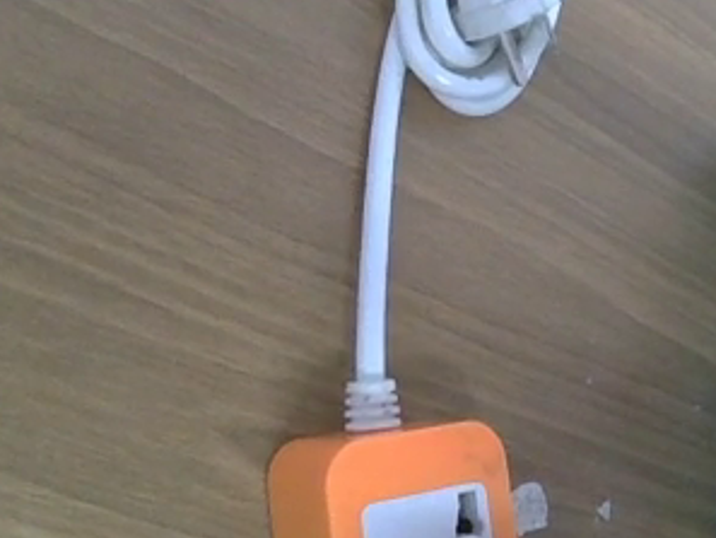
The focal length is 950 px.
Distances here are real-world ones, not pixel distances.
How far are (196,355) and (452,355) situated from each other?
7.2cm

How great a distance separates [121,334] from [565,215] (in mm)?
140

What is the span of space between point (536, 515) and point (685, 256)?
0.104 metres

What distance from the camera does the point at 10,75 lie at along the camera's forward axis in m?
0.219

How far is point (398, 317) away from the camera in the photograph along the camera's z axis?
0.257 m

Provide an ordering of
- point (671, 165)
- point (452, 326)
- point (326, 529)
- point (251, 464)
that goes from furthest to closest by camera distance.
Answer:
1. point (671, 165)
2. point (452, 326)
3. point (251, 464)
4. point (326, 529)

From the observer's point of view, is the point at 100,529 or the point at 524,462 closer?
the point at 100,529

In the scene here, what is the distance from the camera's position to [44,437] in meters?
0.211

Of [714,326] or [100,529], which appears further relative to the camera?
[714,326]

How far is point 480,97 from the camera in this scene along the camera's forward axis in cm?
26.5

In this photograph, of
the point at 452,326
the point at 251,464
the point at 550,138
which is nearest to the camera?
the point at 251,464

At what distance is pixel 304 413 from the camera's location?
0.239 meters

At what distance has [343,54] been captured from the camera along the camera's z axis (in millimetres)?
262

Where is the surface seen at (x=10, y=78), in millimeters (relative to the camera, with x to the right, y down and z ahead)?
(-80, -44, 219)

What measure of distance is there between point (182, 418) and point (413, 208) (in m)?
0.086

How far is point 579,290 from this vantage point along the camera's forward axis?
287 mm

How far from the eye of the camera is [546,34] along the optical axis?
0.275 metres

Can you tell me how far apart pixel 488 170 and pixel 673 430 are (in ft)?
0.333

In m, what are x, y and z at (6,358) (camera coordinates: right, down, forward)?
(-0.076, 0.019, 0.210)

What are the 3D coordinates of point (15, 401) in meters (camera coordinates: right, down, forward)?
(-0.073, 0.028, 0.209)

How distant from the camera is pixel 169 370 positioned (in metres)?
0.226

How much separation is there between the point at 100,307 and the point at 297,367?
5.1 centimetres
